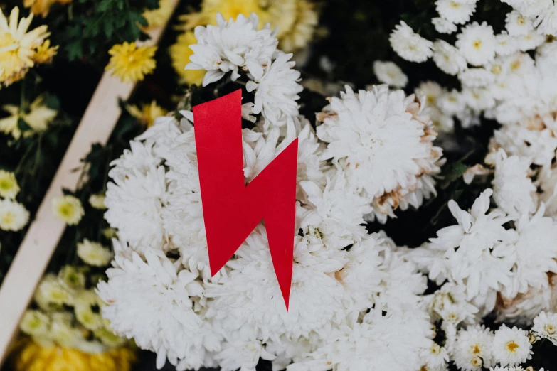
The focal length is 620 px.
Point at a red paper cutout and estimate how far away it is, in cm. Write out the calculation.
Position in the image: (242, 199)
Endpoints: (210, 101), (287, 308)
Span in the image = √((287 - 210)² + (308 - 101)²) = 221 px
Actual span ≈ 14.7 cm
Depth = focal length × actual span / span in the image = 620 × 14.7 / 221 = 41.2 cm
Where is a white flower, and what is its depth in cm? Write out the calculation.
Position in the image: (232, 47)
Endpoints: (190, 58), (276, 38)
Span in the image = √((276 - 190)² + (58 - 38)²) = 88 px
Actual span ≈ 6.3 cm
Depth = focal length × actual span / span in the image = 620 × 6.3 / 88 = 44.4 cm
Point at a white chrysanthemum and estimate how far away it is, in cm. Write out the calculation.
Position in the image: (381, 146)
Endpoints: (341, 92), (421, 202)
Span in the image = √((421 - 341)² + (202 - 92)²) = 136 px
Actual span ≈ 9.8 cm
Depth = focal length × actual span / span in the image = 620 × 9.8 / 136 = 44.7 cm
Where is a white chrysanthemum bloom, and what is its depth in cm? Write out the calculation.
Position in the image: (375, 337)
Endpoints: (287, 368), (429, 331)
Span in the image = √((429 - 287)² + (368 - 331)²) = 147 px
Actual span ≈ 10.9 cm
Depth = focal length × actual span / span in the image = 620 × 10.9 / 147 = 46.0 cm
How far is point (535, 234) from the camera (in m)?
0.46
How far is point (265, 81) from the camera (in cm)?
43.6
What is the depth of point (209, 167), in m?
0.41
